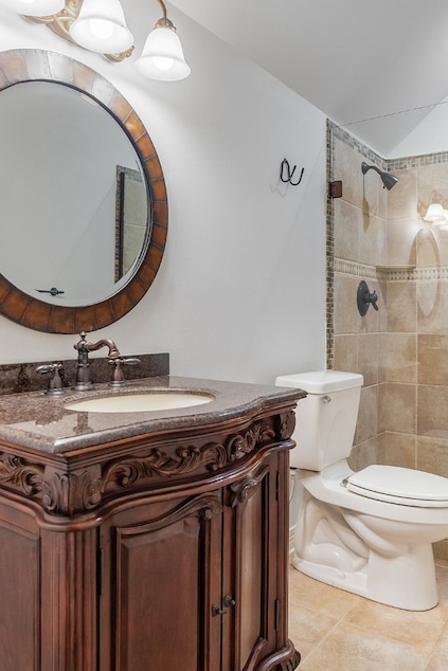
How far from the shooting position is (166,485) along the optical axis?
106 centimetres

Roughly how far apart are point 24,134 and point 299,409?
1406 millimetres

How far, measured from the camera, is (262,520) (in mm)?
1366

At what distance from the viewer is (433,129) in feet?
10.1

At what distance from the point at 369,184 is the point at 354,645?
2.33 m

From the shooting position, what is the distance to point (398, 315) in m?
3.18

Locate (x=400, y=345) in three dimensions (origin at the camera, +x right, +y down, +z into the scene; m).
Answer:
(1.06, 0.06, 3.17)

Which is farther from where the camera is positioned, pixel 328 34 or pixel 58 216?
pixel 328 34

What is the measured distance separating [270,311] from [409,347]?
1236mm

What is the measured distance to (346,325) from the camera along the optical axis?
9.40 ft

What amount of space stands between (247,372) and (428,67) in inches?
75.8

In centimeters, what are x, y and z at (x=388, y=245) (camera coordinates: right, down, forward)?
(99, -54, 319)

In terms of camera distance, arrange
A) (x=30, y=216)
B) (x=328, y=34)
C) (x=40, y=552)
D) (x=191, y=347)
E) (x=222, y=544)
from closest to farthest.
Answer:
(x=40, y=552) → (x=222, y=544) → (x=30, y=216) → (x=191, y=347) → (x=328, y=34)

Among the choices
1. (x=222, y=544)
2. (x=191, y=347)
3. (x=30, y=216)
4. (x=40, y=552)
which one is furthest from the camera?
(x=191, y=347)

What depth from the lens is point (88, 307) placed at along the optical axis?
1.55 metres

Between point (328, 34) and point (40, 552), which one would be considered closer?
point (40, 552)

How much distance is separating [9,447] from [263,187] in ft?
5.38

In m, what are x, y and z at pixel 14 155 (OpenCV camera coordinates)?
(-0.54, -0.47, 1.41)

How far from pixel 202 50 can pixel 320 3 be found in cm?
55

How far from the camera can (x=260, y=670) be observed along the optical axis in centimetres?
135

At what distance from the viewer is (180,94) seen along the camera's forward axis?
187cm

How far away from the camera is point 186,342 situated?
6.22ft

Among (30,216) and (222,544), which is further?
(30,216)
